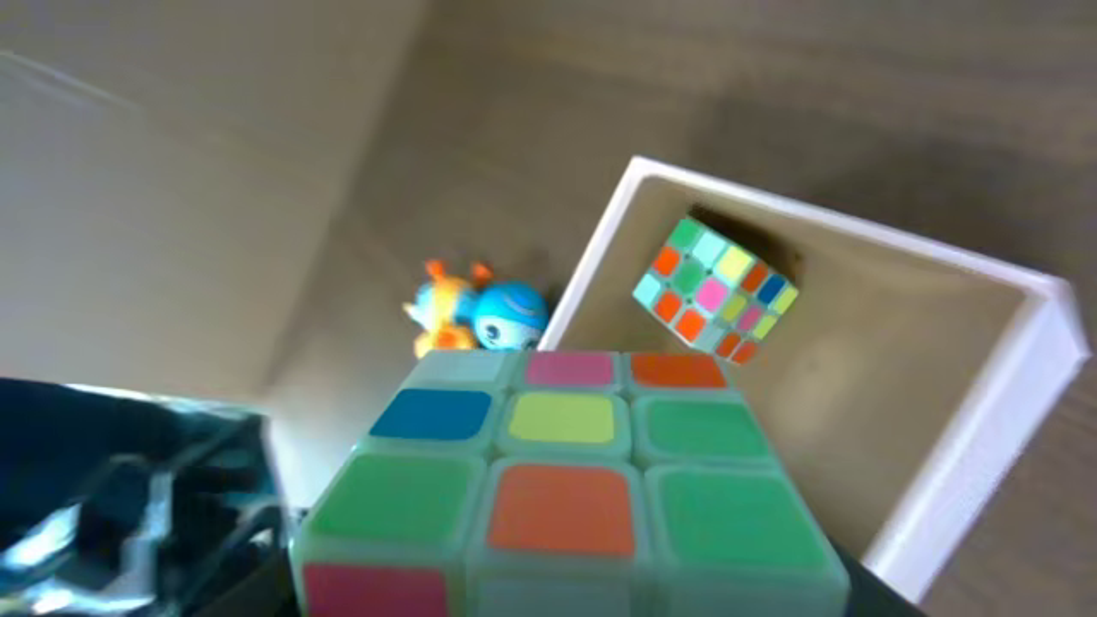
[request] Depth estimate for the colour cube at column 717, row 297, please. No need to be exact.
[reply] About 29 centimeters.
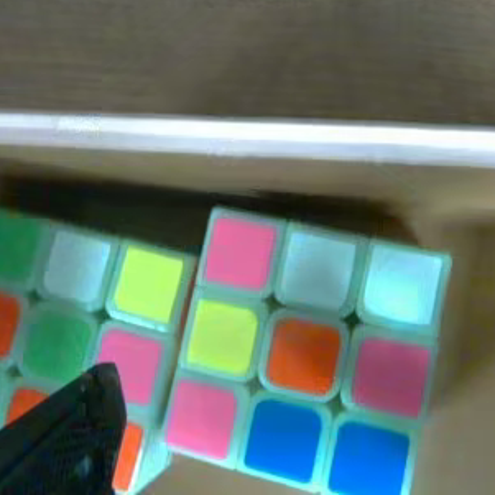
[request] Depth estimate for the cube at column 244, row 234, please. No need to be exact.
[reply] About 13 centimeters.
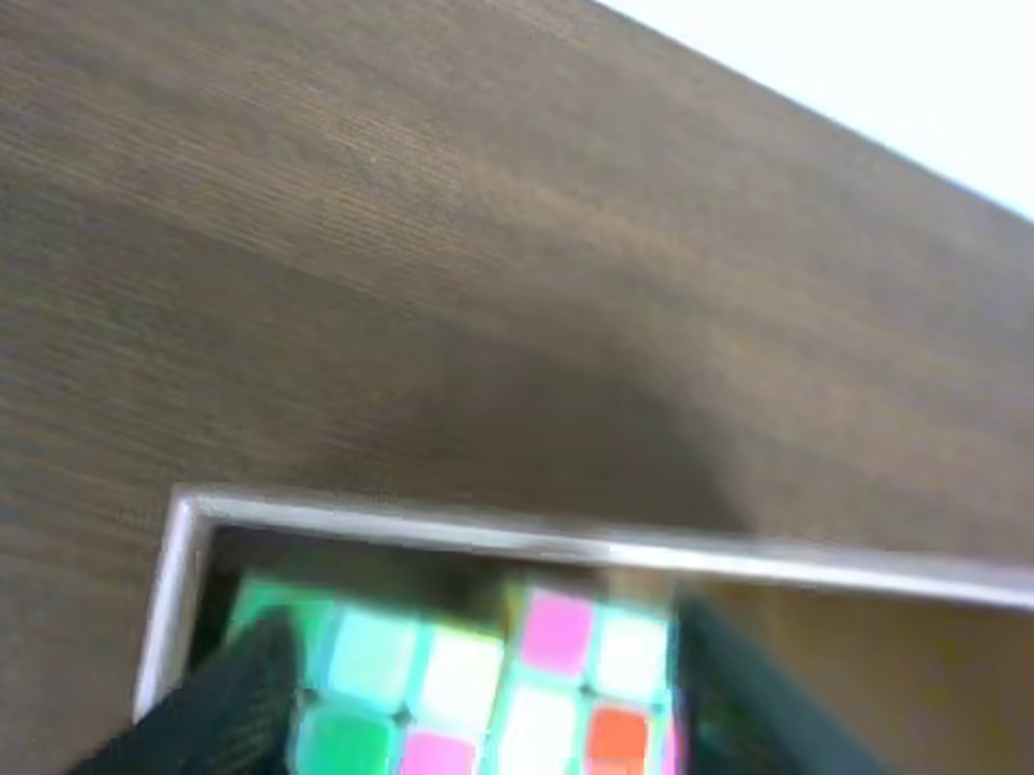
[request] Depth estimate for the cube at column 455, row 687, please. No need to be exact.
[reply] About 15 centimeters.
